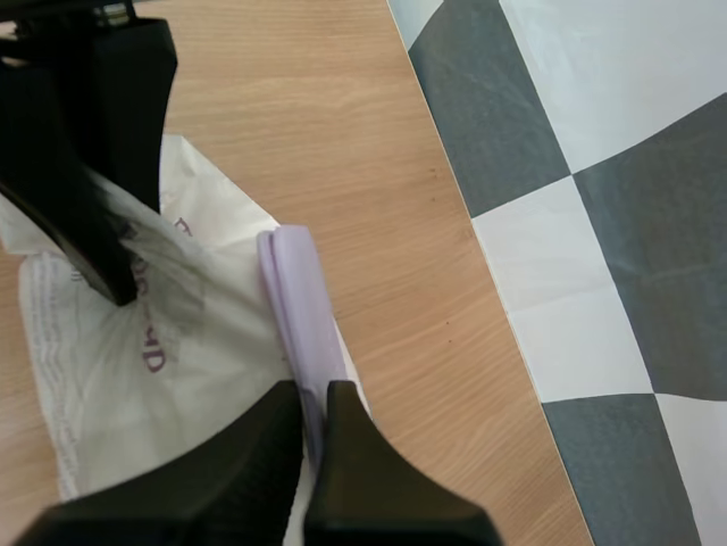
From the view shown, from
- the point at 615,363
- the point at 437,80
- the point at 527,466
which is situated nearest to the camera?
the point at 615,363

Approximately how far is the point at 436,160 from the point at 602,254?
139 millimetres

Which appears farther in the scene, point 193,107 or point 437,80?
point 437,80

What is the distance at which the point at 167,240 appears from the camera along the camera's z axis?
13.0 cm

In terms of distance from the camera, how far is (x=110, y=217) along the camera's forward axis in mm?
122

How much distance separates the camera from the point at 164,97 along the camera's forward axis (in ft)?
0.371

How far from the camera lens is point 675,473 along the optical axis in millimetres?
280

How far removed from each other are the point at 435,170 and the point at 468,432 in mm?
196

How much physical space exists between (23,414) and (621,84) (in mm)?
350

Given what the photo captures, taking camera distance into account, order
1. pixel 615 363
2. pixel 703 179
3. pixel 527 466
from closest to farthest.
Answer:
pixel 703 179 → pixel 615 363 → pixel 527 466

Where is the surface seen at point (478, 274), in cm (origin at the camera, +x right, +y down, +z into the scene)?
(8.7, -0.2, 34.2)

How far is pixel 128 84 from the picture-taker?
103mm

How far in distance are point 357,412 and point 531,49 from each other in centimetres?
29.1

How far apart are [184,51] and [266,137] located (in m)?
0.066

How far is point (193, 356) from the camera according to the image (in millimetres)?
140

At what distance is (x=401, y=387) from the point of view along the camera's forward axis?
28.3cm

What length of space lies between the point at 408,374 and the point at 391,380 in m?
0.014

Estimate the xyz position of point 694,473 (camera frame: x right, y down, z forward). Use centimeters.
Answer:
(20.3, 12.1, 26.9)

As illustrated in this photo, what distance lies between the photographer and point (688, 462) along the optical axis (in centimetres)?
27.2

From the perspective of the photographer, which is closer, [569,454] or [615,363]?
[615,363]

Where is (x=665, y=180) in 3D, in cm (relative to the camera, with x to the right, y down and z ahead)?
(17.2, -5.6, 25.1)

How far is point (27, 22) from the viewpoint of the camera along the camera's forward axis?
0.091 meters

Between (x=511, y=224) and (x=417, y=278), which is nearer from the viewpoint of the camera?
(x=417, y=278)
